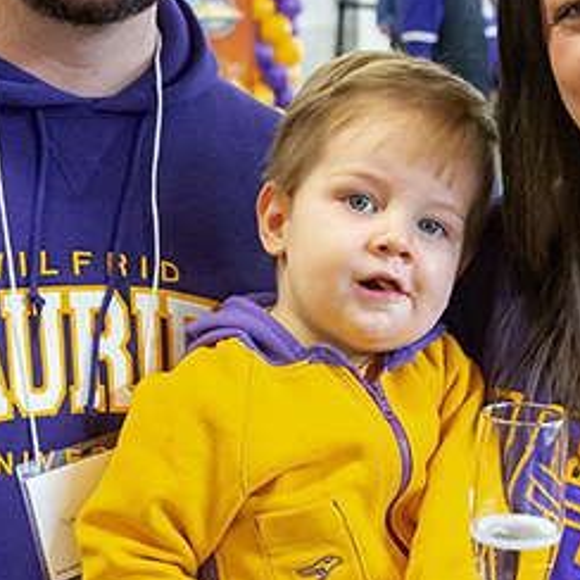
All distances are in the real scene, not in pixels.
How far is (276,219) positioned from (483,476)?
0.46m

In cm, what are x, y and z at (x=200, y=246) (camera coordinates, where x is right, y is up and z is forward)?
(-10, 5, 152)

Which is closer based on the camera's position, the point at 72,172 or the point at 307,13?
the point at 72,172

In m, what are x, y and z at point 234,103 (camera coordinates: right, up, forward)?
(-0.07, 0.22, 1.63)

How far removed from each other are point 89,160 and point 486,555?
0.60 meters

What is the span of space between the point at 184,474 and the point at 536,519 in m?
0.35

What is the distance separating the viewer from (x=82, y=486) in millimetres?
1397

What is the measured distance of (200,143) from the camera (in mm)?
1547

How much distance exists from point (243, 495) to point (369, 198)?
0.33 meters

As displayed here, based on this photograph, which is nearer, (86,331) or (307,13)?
(86,331)

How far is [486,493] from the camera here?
1140 mm

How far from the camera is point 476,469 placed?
1.15m

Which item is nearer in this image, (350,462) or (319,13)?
(350,462)

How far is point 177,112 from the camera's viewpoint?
1.54m

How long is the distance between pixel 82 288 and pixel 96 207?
91 millimetres

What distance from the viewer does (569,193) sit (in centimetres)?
141

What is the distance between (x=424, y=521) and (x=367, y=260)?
265mm

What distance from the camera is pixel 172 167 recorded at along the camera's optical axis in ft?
4.93

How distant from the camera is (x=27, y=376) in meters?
1.38

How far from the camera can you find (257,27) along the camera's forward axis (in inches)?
358

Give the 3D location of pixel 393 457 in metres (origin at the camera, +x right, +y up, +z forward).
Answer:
(0.10, -0.17, 1.38)
